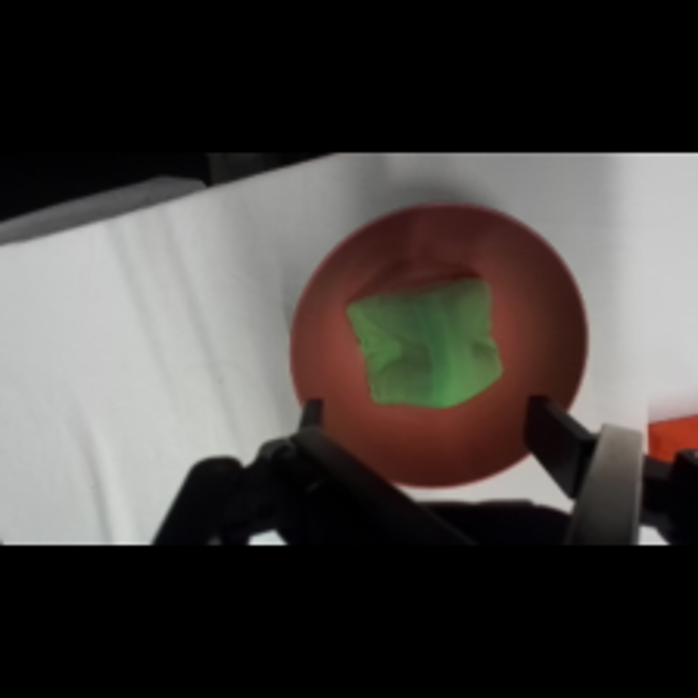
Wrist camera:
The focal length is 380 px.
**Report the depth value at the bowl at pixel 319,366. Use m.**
The bowl at pixel 319,366 sits 0.251 meters from the camera.

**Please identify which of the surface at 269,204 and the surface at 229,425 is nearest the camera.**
Of the surface at 269,204 and the surface at 229,425, the one in front from the camera's view is the surface at 269,204.

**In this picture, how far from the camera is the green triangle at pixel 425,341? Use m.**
The distance between the lens and the green triangle at pixel 425,341 is 0.241 meters.

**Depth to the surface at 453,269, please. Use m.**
The surface at 453,269 appears at a camera distance of 0.261 meters.

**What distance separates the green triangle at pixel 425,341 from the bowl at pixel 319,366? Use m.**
The estimated distance from the bowl at pixel 319,366 to the green triangle at pixel 425,341 is 0.071 meters.

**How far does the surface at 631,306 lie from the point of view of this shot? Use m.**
The depth of the surface at 631,306 is 0.271 meters.

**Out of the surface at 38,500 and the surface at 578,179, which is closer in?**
Depth-wise, of the surface at 38,500 and the surface at 578,179, the nearer is the surface at 578,179.

